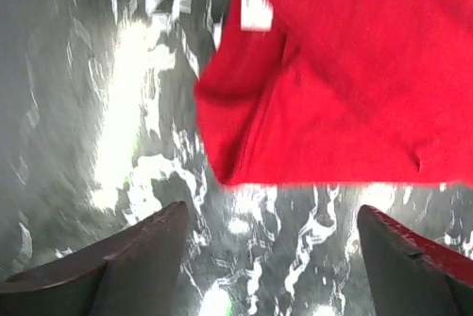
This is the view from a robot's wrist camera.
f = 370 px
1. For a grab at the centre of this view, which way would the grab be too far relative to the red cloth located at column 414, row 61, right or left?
left
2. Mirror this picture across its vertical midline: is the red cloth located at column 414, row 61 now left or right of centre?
left
